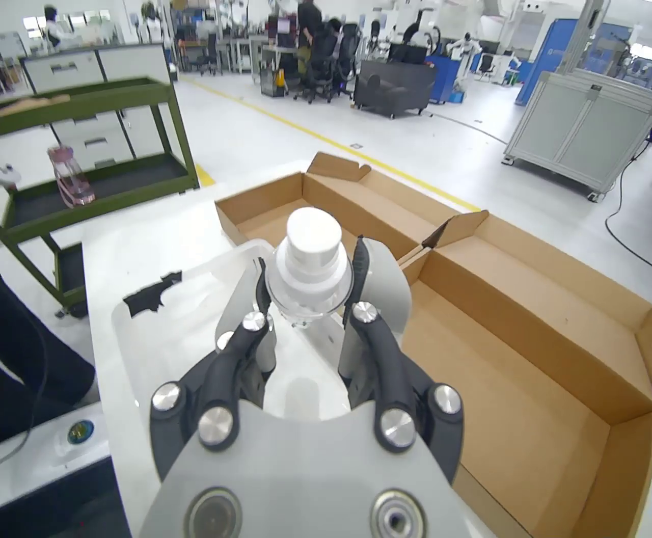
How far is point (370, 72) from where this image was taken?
3.075 meters

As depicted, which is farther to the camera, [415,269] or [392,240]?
[392,240]

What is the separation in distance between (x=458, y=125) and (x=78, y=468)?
4127 mm

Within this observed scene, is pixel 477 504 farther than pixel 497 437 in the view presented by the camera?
No

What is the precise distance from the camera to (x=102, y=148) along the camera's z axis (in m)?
1.402

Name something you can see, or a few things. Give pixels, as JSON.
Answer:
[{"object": "clear bin", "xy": [168, 326]}]

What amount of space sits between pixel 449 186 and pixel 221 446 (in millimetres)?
2193

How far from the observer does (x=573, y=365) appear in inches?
10.67

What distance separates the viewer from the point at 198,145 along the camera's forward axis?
2.336 meters

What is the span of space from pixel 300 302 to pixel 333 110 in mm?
3926

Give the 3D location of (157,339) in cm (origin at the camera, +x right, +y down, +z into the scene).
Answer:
(-21.7, 10.5, 31.9)

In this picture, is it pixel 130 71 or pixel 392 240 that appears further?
pixel 130 71

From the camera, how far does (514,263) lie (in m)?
0.426

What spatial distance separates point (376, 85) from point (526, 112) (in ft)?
5.887

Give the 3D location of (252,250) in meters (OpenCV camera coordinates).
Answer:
(-0.092, -0.013, 0.336)

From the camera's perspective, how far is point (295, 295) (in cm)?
9.8

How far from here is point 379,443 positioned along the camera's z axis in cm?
5.5

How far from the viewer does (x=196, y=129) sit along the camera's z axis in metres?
2.669
